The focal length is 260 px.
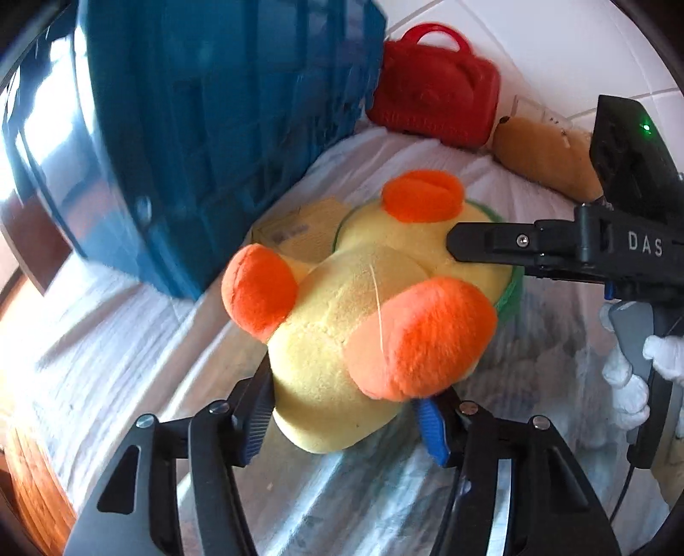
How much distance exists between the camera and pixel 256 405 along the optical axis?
8.3 centimetres

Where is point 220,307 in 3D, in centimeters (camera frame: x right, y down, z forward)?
(-10.0, 1.5, 20.2)

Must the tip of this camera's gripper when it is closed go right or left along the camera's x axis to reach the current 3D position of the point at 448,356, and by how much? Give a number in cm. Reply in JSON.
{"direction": "right", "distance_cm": 3.3}

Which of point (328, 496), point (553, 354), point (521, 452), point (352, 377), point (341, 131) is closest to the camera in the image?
point (521, 452)

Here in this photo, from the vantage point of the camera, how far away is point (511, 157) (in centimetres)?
42.0

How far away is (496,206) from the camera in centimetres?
35.0

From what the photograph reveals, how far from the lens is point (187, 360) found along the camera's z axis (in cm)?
17.2

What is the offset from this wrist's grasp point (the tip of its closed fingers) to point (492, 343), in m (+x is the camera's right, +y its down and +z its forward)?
(0.129, 0.011, 0.064)

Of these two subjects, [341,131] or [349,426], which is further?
[341,131]

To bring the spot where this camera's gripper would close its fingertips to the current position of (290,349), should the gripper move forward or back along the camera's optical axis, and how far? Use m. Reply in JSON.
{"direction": "back", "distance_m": 0.025}

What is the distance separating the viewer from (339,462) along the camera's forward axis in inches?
5.43

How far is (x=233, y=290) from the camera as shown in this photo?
0.105 metres

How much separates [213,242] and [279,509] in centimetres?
20.0

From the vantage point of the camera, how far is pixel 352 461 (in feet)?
0.454

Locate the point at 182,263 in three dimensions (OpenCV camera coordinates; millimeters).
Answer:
(-120, -20, 172)

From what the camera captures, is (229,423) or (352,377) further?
(352,377)

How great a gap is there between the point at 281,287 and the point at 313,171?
0.960 feet

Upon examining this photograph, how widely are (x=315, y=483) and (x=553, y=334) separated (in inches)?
9.87

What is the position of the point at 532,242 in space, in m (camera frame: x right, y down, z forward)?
(0.084, -0.020, 0.091)

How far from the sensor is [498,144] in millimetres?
431

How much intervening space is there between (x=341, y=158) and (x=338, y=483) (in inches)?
17.23

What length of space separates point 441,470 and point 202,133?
249mm

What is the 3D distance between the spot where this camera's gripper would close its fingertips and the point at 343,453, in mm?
69

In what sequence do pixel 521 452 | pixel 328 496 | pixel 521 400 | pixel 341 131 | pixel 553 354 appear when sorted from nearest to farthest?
1. pixel 521 452
2. pixel 328 496
3. pixel 521 400
4. pixel 553 354
5. pixel 341 131

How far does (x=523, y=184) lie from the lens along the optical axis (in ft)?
1.412

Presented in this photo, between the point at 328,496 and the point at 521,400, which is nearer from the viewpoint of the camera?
the point at 328,496

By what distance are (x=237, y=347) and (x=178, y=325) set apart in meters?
0.069
